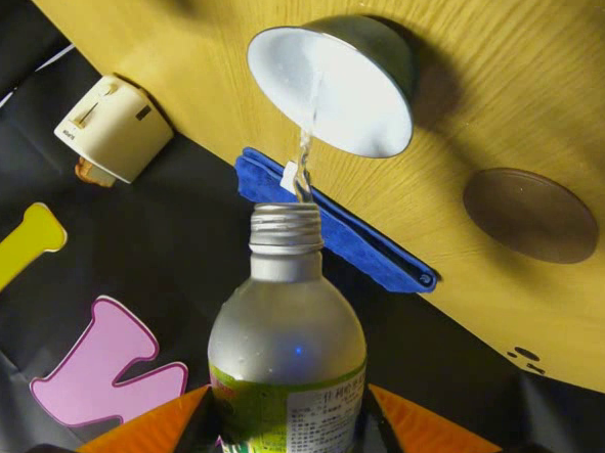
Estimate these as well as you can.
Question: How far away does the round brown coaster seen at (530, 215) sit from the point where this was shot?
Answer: 20.3 cm

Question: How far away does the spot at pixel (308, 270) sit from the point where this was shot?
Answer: 11.1 cm

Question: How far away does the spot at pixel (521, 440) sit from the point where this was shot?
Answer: 38.6 cm

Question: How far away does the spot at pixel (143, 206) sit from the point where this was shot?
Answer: 54.1 cm

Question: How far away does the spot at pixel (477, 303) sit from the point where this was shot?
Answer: 43.0 cm

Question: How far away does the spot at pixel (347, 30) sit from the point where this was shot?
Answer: 12.3 cm

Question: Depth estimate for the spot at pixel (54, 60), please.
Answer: 42.8 cm

